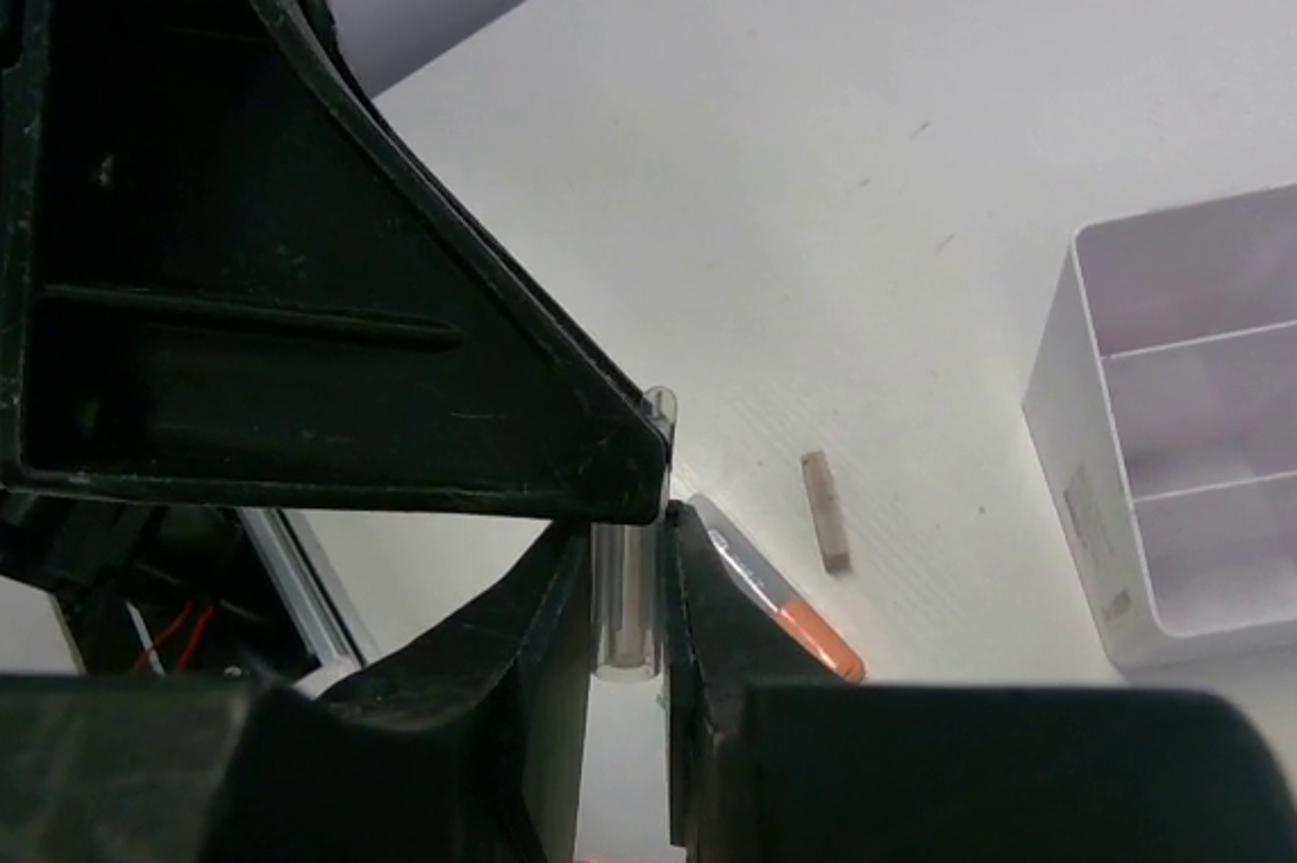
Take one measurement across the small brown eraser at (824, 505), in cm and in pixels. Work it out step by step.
Physical span ~ 5.9 cm
Endpoints: (812, 452), (840, 571)
Span in pixels = sqrt((840 - 812)**2 + (571 - 452)**2) = 122 px
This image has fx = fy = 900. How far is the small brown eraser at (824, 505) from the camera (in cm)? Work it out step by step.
Depth = focal length * physical span / span in pixels = 900 * 5.9 / 122 = 43.5 cm
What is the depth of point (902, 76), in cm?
56.8
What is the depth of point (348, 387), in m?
0.118
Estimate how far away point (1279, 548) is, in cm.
37.2
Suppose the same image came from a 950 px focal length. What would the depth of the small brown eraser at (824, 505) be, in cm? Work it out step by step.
Depth = focal length * physical span / span in pixels = 950 * 5.9 / 122 = 45.9 cm
